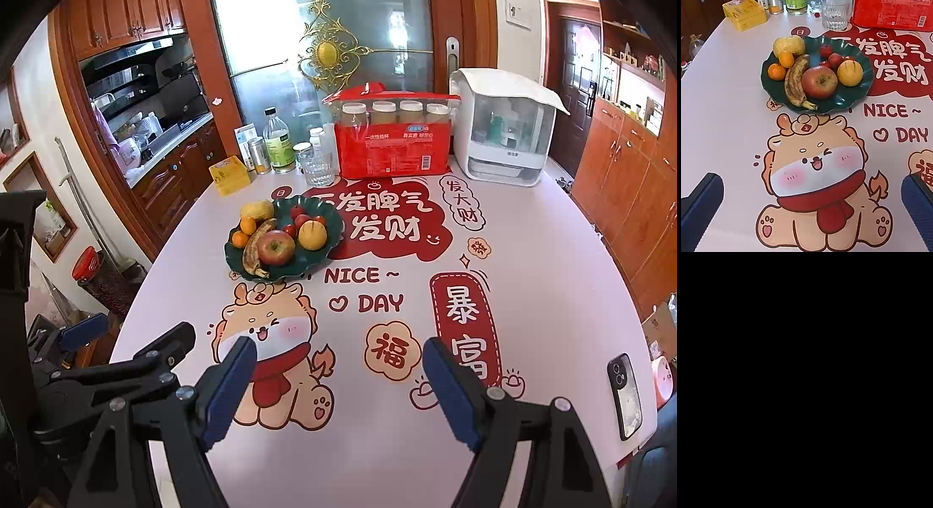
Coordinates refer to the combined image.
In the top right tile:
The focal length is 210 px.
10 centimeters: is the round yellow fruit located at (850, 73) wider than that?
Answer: No
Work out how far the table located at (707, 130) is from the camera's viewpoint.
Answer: About 0.397 meters from the camera.
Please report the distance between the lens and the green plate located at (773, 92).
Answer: About 0.416 meters.
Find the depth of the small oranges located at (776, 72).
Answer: It's roughly 0.434 meters from the lens.
